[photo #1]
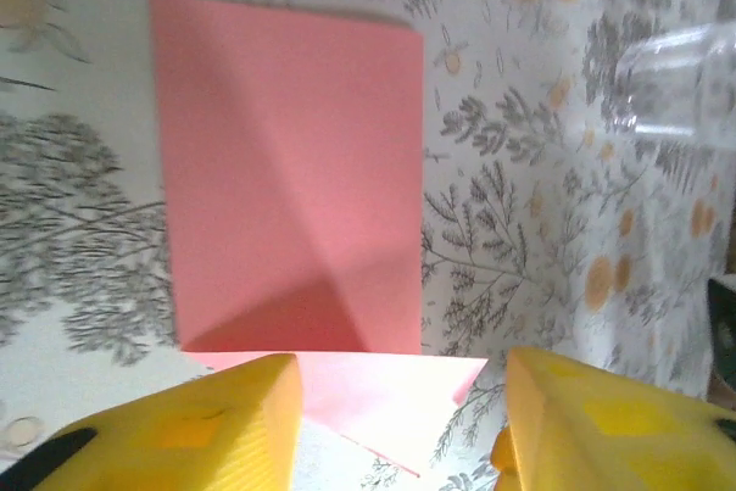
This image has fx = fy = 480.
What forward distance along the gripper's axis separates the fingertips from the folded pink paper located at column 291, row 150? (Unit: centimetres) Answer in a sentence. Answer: Measured along the approach axis, the fingertips are short of the folded pink paper located at column 291, row 150 by 8.0 centimeters.
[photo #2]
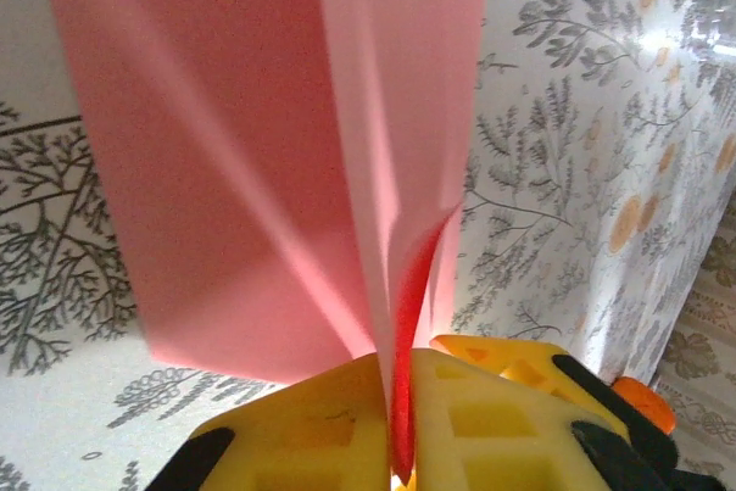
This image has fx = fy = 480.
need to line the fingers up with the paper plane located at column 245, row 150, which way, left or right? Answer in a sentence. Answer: In this image, the paper plane located at column 245, row 150 sits on the gripper's left.
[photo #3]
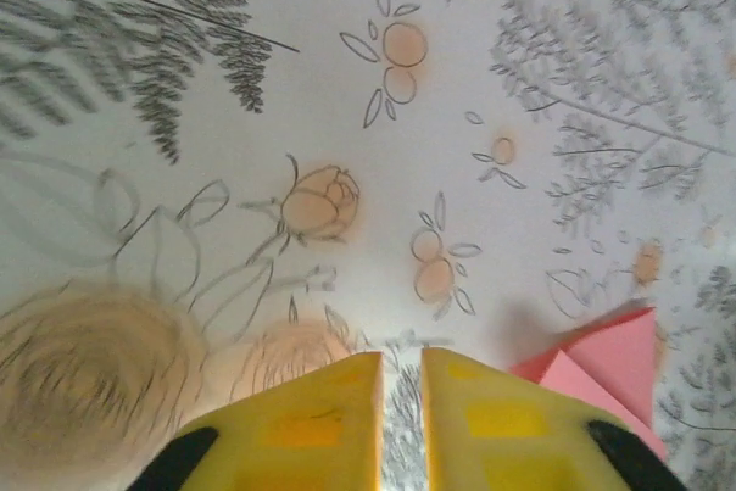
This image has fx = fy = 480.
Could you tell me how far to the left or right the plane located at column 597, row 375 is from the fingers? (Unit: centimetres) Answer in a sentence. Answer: The TCP must translate sideways to align with the plane located at column 597, row 375, by 7.2 centimeters right.
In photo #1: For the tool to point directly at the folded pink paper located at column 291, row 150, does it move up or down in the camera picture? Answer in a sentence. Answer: In the gripper's camera frame, the direction toward the folded pink paper located at column 291, row 150 is up.
